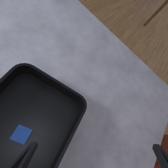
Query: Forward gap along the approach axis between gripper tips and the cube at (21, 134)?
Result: Around 3.2 inches.
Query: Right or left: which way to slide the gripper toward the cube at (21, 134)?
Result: Left.
